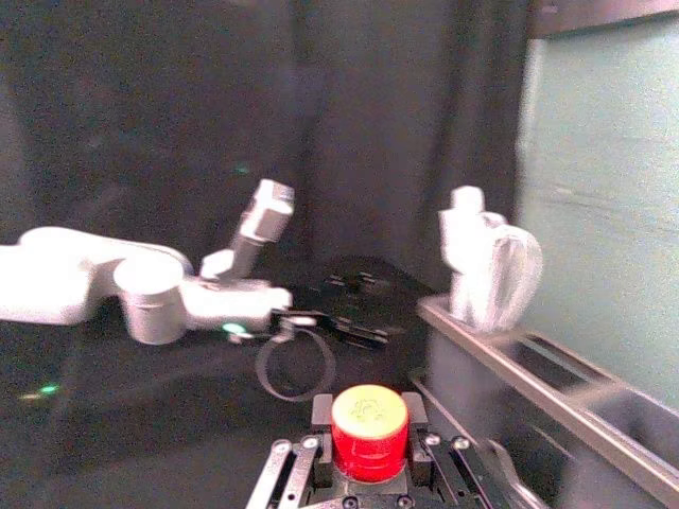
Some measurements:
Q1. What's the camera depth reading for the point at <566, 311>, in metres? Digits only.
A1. 0.877

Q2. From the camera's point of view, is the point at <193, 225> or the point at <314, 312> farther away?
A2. point at <193, 225>

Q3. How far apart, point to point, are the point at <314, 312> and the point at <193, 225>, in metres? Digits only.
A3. 0.463

